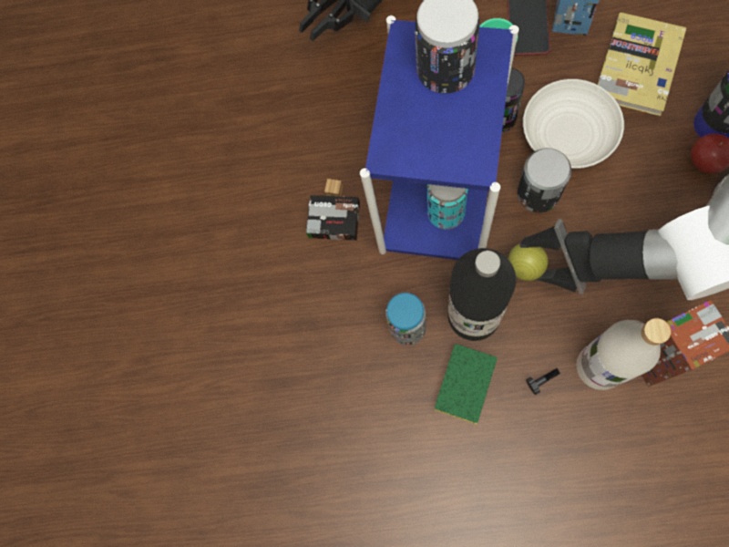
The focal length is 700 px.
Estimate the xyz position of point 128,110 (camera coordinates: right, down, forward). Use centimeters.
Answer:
(-45.6, -31.4, 134.5)

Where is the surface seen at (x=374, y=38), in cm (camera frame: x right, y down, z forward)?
(1.8, -45.0, 133.7)

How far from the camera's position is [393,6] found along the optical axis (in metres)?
1.35

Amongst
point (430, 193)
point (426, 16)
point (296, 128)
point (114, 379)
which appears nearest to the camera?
point (426, 16)

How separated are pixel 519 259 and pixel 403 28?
0.37 metres

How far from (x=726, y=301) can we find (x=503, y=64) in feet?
1.85

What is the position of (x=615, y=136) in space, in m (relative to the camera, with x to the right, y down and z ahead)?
(0.434, -0.237, 1.205)

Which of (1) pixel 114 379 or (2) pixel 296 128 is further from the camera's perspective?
(2) pixel 296 128

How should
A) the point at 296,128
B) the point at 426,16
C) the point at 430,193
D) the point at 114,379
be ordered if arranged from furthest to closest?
the point at 296,128, the point at 114,379, the point at 430,193, the point at 426,16

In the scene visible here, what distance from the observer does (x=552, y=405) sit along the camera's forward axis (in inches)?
44.15

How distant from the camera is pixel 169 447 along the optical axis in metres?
1.16

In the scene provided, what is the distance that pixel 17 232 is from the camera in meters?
1.30

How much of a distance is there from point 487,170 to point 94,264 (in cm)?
75.9

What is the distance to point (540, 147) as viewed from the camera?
4.040 ft

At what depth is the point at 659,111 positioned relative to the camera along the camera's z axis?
1.23 meters

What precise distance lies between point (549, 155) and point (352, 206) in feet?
1.12

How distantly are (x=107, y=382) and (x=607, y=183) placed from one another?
3.061 ft

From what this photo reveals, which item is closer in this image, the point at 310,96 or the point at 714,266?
the point at 714,266

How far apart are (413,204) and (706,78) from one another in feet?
1.89

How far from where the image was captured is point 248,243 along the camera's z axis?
4.091 feet

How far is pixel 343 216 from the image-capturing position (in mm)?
1213

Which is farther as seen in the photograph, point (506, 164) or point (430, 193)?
point (506, 164)

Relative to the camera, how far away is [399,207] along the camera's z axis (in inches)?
48.12
